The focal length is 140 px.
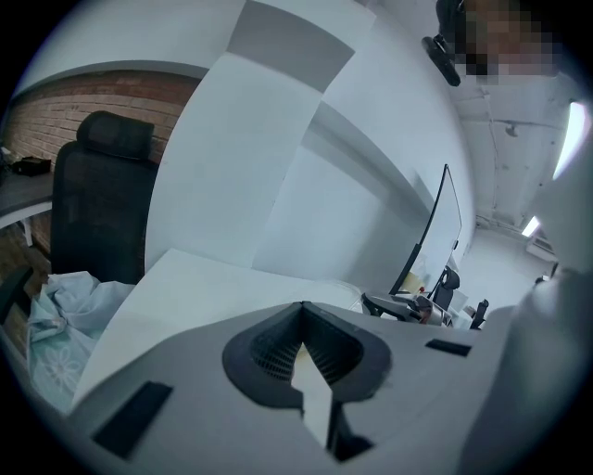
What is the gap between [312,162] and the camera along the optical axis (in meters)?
0.632

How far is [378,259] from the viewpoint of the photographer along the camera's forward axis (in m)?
1.019

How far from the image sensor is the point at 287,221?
2.238 feet

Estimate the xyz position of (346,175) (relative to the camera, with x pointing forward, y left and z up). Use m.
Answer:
(0.709, -0.262, 0.329)

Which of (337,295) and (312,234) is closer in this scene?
(337,295)

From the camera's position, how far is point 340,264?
0.889 metres

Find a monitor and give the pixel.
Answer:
(435, 232)

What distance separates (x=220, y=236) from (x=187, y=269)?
0.148 m

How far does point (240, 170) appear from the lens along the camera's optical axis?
1.287 ft

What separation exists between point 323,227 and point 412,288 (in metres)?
0.622

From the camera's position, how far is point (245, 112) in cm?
33.6

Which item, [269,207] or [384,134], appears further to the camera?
[384,134]

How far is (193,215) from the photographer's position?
0.383 metres

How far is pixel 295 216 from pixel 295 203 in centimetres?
6.4

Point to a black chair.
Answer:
[96, 195]

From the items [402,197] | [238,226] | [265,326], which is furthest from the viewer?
[402,197]

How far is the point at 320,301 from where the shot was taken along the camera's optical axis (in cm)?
48.7

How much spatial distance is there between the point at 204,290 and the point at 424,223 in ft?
5.850

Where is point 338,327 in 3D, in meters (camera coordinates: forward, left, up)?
(0.069, -0.023, -0.052)
